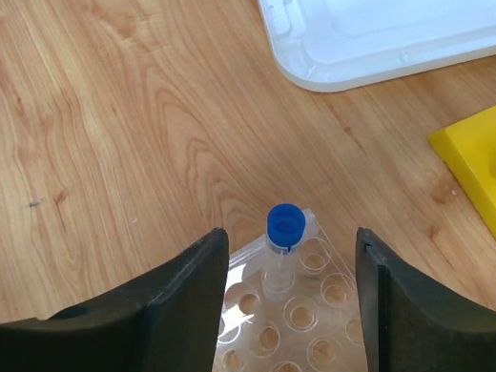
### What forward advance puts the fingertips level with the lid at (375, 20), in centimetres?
17.4 cm forward.

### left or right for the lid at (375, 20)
Confirmed: right.

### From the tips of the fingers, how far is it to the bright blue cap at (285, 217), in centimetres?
My estimate: 1.7 cm.

